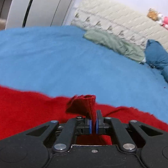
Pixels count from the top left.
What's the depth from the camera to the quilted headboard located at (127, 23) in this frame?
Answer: 126.8cm
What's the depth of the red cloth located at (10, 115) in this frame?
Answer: 15.0cm
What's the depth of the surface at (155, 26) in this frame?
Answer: 118.4cm
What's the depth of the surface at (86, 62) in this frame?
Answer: 44.6cm
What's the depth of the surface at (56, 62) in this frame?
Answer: 35.9cm
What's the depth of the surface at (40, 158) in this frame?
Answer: 4.9cm
